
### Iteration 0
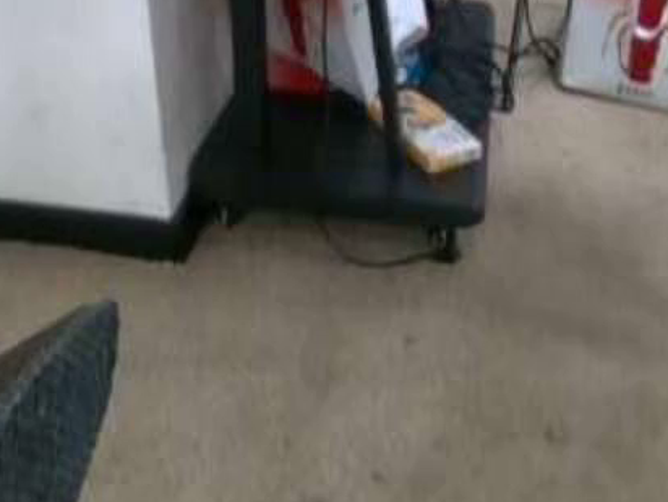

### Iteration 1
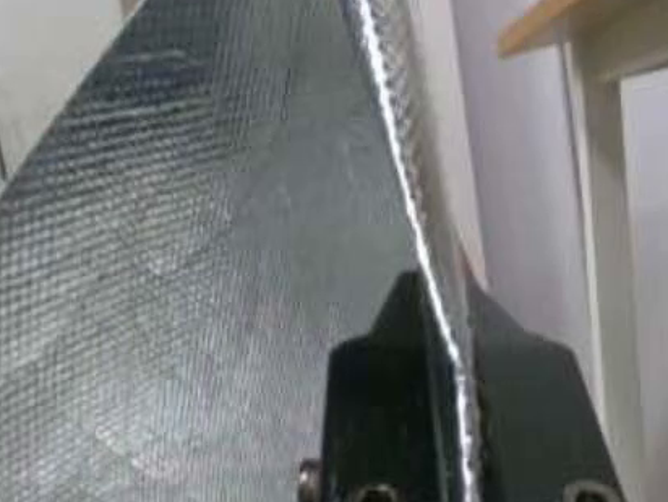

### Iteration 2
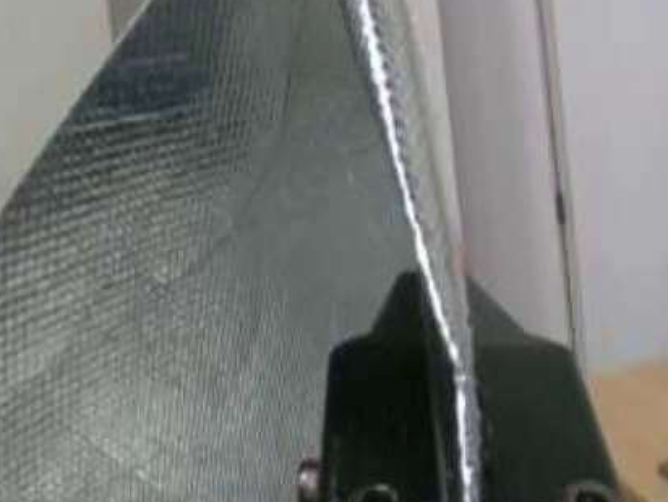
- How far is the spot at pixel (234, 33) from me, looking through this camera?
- ~15.1 cm
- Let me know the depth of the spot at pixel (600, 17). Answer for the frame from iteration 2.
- ~136.4 cm
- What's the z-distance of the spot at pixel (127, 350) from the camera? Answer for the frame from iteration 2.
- ~15.9 cm
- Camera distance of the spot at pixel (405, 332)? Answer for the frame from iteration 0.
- ~98.1 cm
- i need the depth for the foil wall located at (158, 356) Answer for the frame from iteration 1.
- ~16.2 cm
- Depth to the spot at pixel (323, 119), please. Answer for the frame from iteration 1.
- ~15.7 cm
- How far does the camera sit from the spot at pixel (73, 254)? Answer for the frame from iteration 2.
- ~15.2 cm
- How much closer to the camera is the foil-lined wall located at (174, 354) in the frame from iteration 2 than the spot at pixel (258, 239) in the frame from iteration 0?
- 96.4 cm
